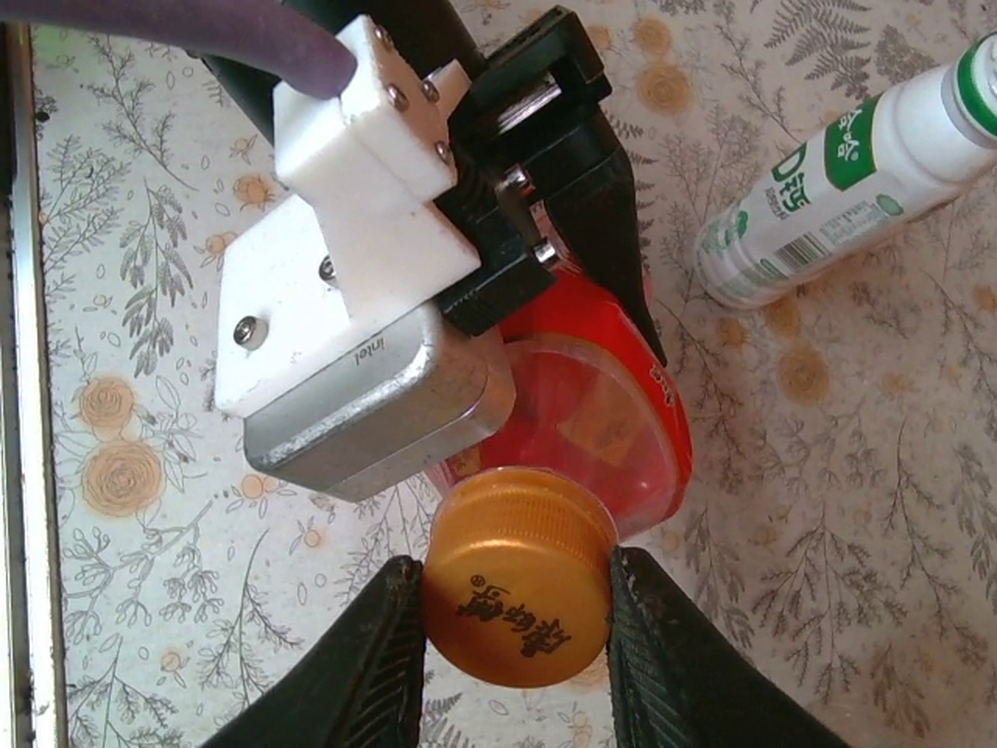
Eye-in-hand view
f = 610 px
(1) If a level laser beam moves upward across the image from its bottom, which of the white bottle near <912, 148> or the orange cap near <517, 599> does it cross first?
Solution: the orange cap
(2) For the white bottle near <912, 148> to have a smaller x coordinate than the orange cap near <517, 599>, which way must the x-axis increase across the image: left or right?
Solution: left
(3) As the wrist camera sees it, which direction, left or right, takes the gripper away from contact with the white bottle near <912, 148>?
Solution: left
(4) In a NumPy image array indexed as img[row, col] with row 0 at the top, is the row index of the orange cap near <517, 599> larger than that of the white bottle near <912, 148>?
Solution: yes
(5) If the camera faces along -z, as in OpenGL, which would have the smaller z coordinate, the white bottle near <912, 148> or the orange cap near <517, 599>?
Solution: the white bottle
